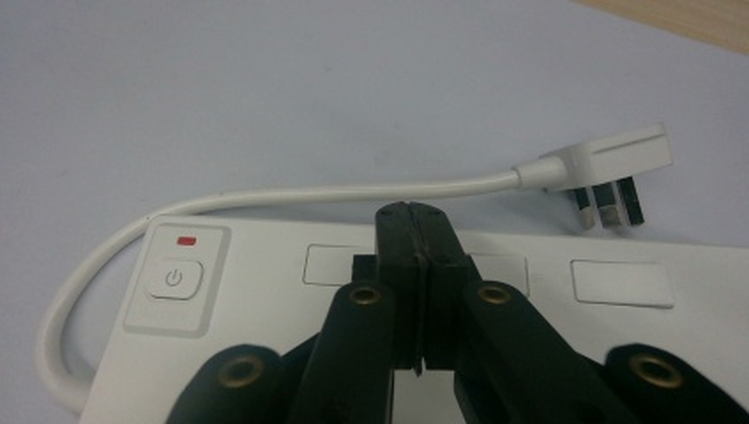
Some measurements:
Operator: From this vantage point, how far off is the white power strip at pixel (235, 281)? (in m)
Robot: 0.130 m
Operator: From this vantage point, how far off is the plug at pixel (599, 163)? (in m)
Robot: 0.132 m
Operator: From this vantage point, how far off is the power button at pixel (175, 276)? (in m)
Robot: 0.130 m
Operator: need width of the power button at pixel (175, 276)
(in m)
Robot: 0.013 m
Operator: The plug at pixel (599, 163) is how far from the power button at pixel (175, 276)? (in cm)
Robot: 15.0 cm
